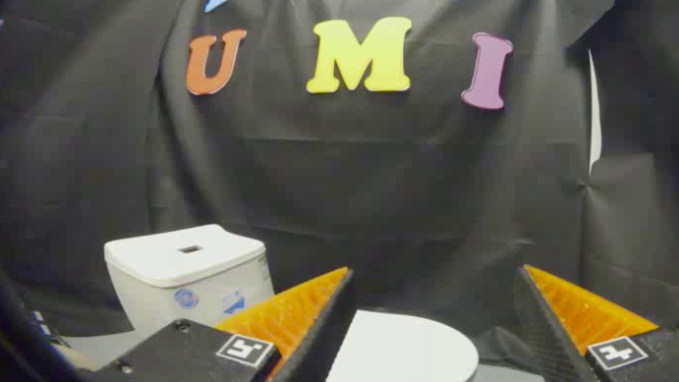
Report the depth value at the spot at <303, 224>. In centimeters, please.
129.0 centimeters.
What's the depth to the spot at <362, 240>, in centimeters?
121.7 centimeters.
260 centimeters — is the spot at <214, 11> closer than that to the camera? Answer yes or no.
Yes.
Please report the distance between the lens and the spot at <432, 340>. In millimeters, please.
589 millimeters.
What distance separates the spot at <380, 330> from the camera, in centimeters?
64.5 centimeters.
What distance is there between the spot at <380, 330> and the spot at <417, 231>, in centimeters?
57.0 centimeters.
